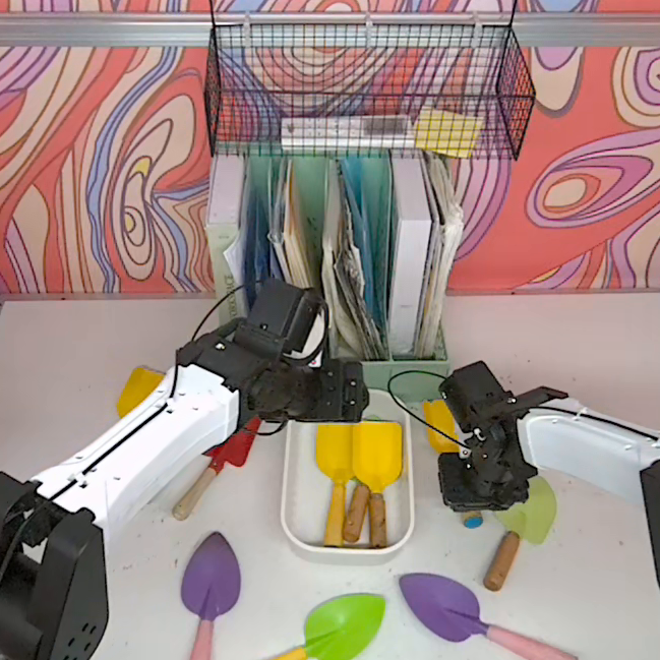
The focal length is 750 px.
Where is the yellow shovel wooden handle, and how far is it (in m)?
(378, 514), 0.958 m
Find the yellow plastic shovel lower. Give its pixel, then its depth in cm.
(440, 432), 82.7 cm
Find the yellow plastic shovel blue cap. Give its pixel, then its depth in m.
(140, 384), 1.091 m
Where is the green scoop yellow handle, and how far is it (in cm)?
(340, 627), 88.1 cm
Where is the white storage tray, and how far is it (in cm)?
(303, 487), 100.1 cm
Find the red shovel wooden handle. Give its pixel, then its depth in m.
(237, 452), 1.031 m
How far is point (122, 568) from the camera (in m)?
0.929
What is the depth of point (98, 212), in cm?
114.7
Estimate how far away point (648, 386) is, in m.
1.119
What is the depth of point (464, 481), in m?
0.887
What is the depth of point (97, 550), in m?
0.476
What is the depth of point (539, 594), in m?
0.937
